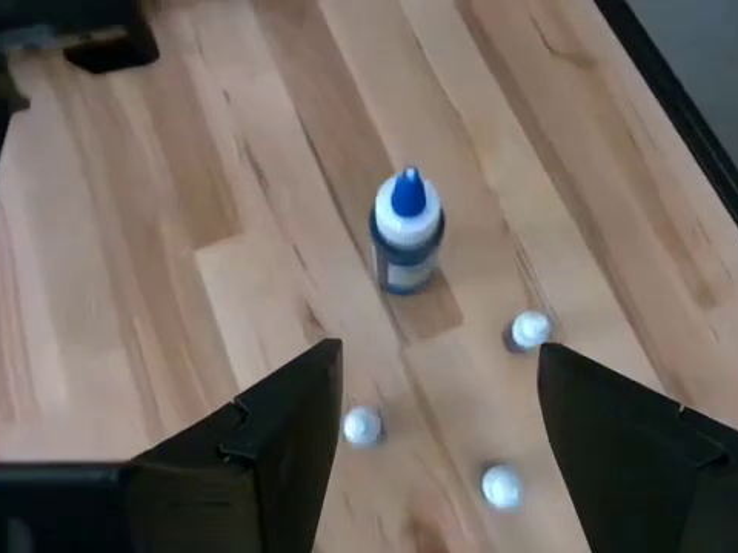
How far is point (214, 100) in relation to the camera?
335 millimetres

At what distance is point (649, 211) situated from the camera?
0.297 metres

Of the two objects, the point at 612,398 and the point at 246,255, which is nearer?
the point at 612,398

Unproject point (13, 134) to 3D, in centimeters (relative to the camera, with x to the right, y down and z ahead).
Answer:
(-22.8, -9.1, 33.6)

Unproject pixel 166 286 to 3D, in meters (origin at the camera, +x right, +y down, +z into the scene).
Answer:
(-0.118, 0.006, 0.302)

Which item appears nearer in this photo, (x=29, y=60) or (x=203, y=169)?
(x=203, y=169)

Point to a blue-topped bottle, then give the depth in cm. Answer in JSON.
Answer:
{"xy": [408, 232], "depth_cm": 20.3}

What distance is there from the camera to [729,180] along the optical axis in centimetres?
30.0

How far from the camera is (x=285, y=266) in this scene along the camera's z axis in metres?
0.301

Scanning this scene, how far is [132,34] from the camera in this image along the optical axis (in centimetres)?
21.0

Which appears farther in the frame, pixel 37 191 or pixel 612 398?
pixel 37 191

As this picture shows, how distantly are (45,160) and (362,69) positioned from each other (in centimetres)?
21.1

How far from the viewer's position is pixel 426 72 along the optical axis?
33.3 cm

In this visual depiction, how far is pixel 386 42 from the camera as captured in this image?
0.342 metres

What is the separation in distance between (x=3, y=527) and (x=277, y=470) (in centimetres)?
3.2

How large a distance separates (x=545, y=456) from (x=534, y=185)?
0.531ft

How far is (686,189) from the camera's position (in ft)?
0.983

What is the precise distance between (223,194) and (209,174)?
0.056 feet
